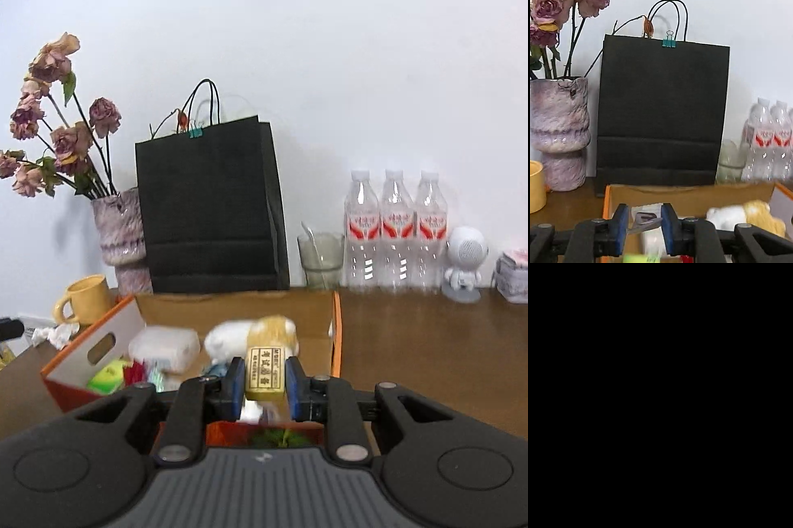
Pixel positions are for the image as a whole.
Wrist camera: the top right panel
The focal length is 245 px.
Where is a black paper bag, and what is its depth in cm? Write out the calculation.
Location: (661, 114)
Opposite edges: (597, 113), (723, 122)
Span in the image = sqrt((723 - 597)^2 + (122 - 113)^2) = 126 px
True span ≈ 25.5 cm
Distance from the camera = focal length * true span / span in the image = 245 * 25.5 / 126 = 49.6 cm
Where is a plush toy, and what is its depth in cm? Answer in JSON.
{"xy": [745, 215], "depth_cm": 36.6}
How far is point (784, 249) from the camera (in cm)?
7.3
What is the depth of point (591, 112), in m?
0.549
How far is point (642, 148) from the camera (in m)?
0.491
